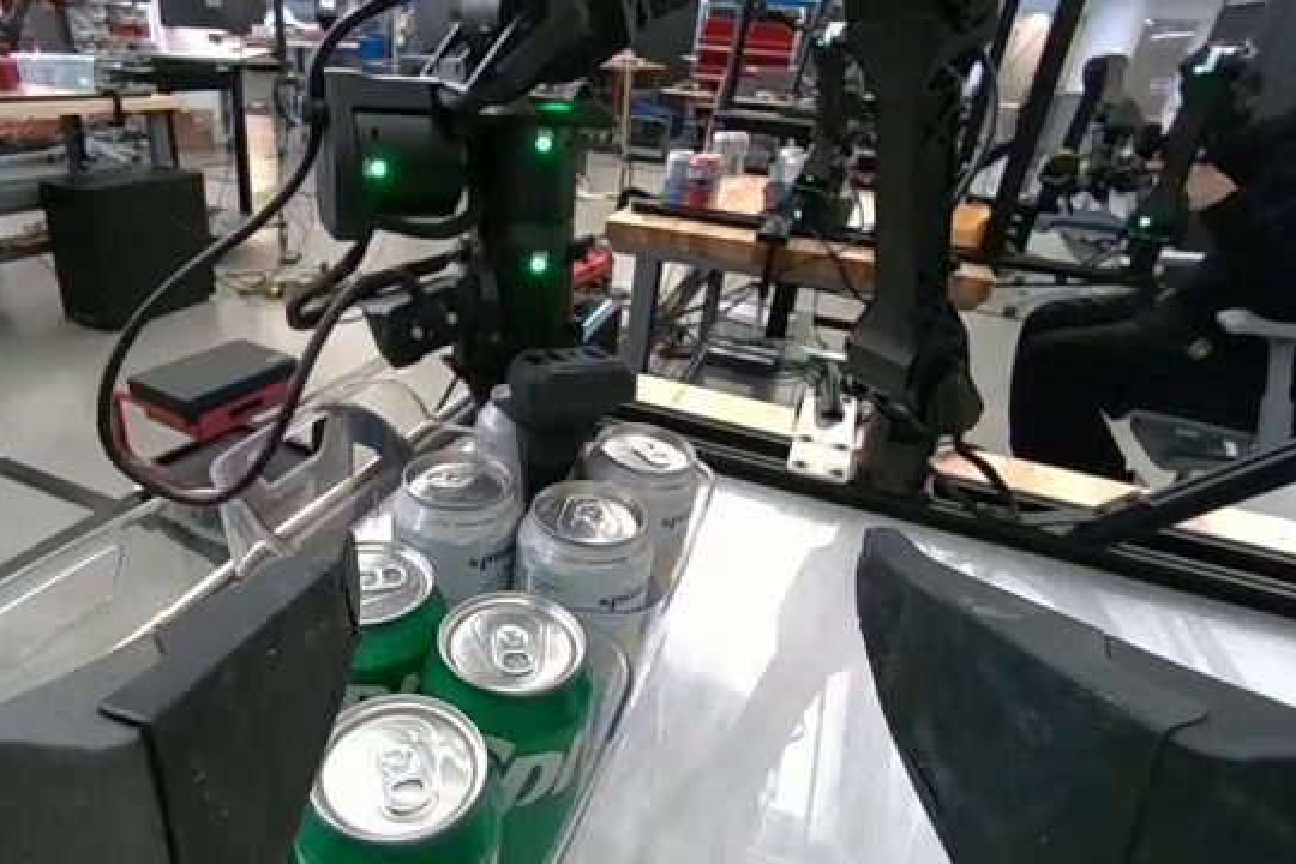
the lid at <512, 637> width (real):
5.3 cm
